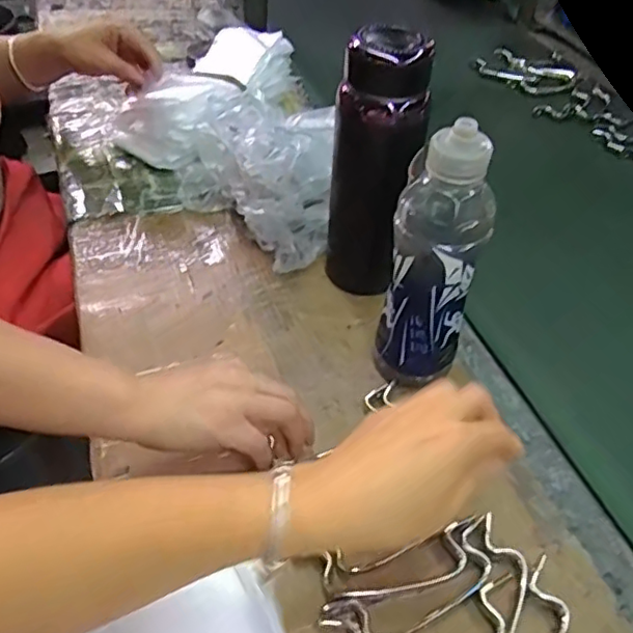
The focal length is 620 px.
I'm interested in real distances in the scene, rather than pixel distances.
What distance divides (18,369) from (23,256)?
0.333m

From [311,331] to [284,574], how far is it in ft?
0.753

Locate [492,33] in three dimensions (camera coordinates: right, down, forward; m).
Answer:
(0.313, -0.504, 1.104)

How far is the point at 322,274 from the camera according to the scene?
63.0cm

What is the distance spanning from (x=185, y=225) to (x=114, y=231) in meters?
0.075

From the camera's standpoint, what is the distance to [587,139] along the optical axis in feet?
2.823

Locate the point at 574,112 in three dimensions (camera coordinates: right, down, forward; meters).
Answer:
(0.374, -0.296, 0.899)

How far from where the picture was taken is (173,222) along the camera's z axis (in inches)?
27.04

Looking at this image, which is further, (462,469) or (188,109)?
(188,109)

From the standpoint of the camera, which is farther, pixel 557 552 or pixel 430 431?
pixel 557 552

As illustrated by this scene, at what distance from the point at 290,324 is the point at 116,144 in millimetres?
355

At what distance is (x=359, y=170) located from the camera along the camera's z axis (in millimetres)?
535

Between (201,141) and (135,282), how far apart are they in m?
0.201

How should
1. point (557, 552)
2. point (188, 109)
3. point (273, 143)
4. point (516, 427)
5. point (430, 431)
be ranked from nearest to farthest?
point (430, 431) < point (557, 552) < point (516, 427) < point (273, 143) < point (188, 109)

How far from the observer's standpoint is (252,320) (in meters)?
0.584

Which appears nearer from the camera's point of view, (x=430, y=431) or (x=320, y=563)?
(x=430, y=431)

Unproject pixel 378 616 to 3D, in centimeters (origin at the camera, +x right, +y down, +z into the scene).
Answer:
(3.9, 19.2, 39.5)

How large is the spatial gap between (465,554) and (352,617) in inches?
3.49

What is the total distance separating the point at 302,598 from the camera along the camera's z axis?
0.399m

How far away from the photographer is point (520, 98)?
929mm

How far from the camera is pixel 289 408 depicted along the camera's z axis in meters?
0.434

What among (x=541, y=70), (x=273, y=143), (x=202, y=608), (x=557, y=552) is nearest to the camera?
(x=202, y=608)

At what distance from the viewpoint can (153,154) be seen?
0.736m
